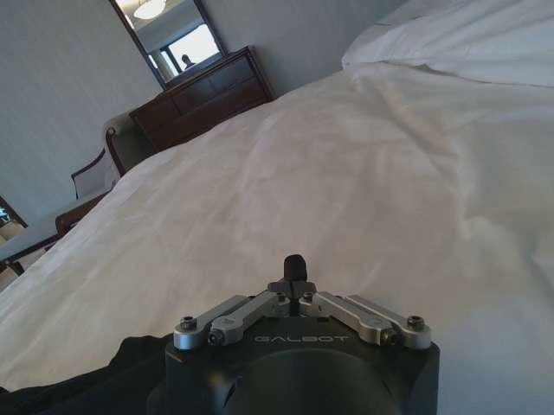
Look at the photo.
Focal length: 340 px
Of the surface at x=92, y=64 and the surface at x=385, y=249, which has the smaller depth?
The surface at x=385, y=249.
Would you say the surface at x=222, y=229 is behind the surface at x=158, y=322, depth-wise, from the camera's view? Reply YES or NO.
YES.
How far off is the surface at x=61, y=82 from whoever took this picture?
~323.4 centimetres.
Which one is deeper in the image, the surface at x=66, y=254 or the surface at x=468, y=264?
The surface at x=66, y=254.
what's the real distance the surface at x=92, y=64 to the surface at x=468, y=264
~372.6 centimetres.
